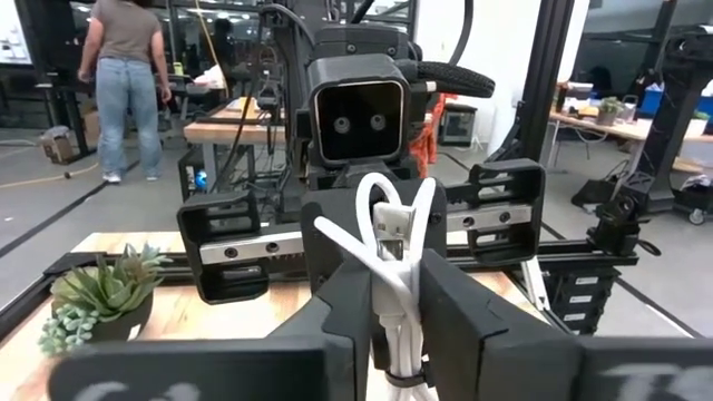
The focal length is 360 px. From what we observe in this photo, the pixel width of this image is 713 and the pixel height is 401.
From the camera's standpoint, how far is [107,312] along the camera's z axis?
0.397 m

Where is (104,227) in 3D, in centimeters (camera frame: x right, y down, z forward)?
(-165.3, 15.3, 231.0)

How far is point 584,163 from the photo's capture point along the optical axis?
4.148 meters

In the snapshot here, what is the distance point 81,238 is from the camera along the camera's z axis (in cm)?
216.4

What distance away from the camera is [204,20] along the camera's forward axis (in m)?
3.571

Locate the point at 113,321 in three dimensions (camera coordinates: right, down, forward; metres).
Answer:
(-0.277, 0.132, 0.401)

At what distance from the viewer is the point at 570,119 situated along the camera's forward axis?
3230 mm

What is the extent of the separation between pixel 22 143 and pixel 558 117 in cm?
550.8

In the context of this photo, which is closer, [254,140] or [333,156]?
[333,156]

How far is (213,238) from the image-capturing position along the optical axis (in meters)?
0.177

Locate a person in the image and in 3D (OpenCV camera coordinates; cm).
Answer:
(123,77), at (-179.5, -96.0, 270.7)

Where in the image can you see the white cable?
(392,241)

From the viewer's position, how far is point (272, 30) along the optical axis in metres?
0.436

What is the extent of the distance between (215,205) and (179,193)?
3073mm

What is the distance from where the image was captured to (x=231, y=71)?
134.87 inches

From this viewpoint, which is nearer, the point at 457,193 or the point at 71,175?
the point at 457,193

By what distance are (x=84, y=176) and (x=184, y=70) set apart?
1281 mm

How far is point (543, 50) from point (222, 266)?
0.540m

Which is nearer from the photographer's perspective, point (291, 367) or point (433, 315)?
point (291, 367)
